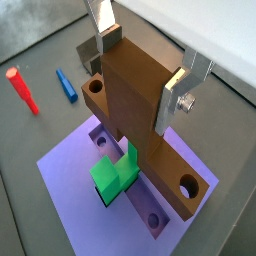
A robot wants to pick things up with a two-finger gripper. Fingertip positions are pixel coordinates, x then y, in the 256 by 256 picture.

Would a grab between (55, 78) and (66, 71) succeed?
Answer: No

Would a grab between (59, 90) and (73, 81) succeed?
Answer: Yes

